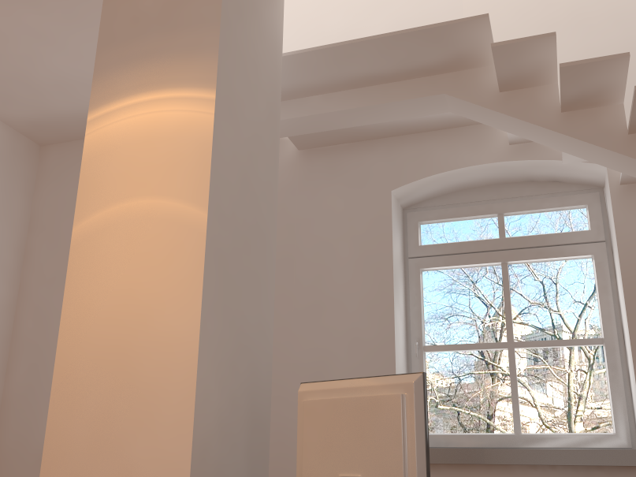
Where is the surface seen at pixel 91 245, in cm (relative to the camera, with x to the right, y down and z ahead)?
(-92, 3, 283)

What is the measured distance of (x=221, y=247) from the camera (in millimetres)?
2787

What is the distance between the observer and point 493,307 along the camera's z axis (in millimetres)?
6233

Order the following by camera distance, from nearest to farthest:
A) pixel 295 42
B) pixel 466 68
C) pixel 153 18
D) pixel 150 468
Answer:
pixel 150 468
pixel 153 18
pixel 466 68
pixel 295 42

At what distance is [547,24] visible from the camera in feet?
15.1

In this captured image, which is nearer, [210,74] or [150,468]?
[150,468]

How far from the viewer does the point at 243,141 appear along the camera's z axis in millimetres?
3099

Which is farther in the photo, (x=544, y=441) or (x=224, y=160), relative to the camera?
(x=544, y=441)

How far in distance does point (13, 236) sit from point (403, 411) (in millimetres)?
4113

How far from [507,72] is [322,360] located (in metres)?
2.02

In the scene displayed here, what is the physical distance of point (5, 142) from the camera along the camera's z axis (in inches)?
211

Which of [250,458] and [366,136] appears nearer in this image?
[250,458]

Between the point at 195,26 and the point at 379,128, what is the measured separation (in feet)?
6.08

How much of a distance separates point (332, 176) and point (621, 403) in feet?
7.39

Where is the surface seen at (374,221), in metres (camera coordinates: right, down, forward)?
(0.37, -0.11, 4.56)

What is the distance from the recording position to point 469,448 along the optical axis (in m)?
4.28

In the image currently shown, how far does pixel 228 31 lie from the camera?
10.0 ft

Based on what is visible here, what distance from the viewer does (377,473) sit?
7.31 feet

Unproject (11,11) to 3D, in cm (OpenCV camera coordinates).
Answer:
(-180, -133, 406)

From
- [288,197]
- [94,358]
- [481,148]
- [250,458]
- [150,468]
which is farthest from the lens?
[288,197]

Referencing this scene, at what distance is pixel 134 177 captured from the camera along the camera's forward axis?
9.42 feet

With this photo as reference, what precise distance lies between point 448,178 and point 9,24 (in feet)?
9.51

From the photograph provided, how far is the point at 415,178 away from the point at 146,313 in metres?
2.41
